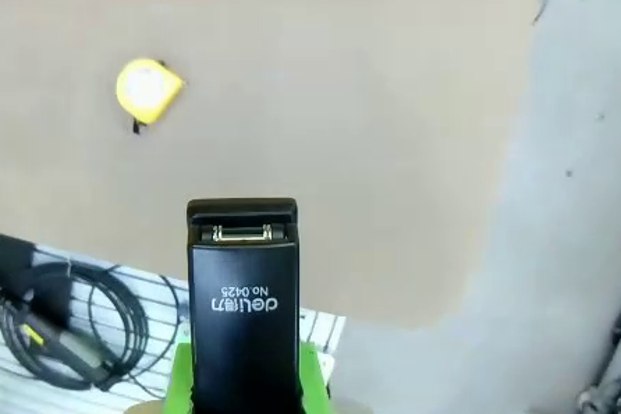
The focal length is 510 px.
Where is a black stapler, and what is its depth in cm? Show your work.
Location: (244, 303)
Edge pixels: (192, 370), (298, 367)
Size in pixels = sqrt((298 - 192)^2 + (370 - 367)^2) = 106 px
Actual size: about 2.5 cm
Distance from the camera = focal length * actual size / size in pixels = 510 * 2.5 / 106 = 12.0 cm
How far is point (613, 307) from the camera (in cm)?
152.9
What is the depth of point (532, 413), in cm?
163.9
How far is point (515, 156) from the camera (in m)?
1.433
